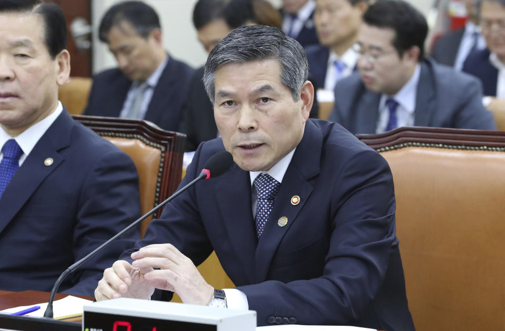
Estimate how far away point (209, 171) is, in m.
4.562
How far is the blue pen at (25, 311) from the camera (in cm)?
443.4
